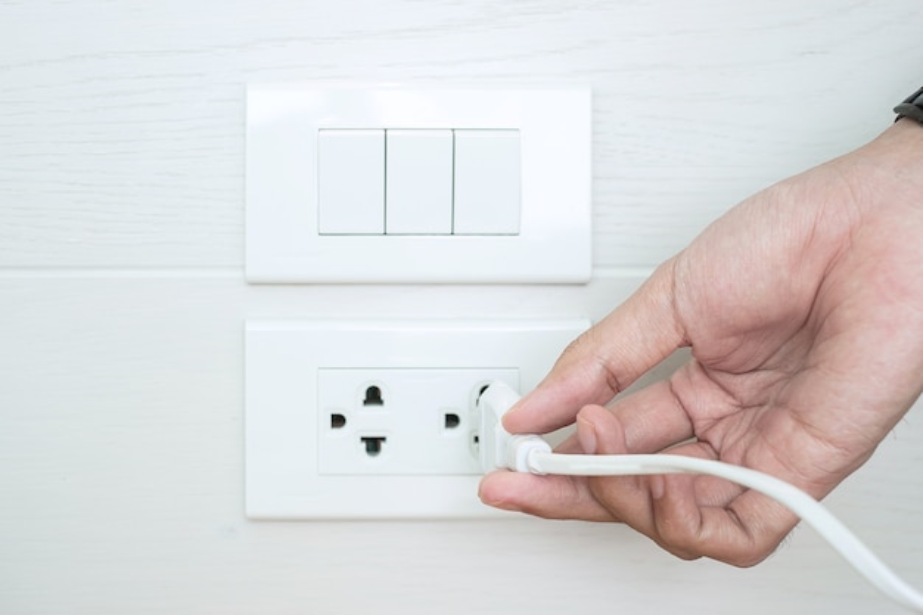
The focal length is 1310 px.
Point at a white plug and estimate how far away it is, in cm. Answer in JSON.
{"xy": [499, 437], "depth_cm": 42.5}
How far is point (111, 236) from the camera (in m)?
0.462
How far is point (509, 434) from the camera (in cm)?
41.9
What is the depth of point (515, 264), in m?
0.457
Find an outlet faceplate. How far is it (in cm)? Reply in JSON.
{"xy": [395, 418], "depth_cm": 45.9}
